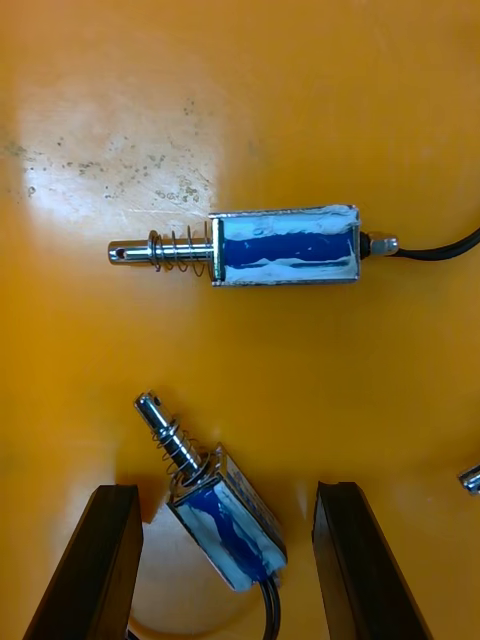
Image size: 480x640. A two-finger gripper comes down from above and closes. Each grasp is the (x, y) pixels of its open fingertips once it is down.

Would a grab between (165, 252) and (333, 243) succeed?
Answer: No

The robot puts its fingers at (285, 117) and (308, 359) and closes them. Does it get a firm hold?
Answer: Yes

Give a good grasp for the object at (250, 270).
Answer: [[243, 160], [254, 329]]

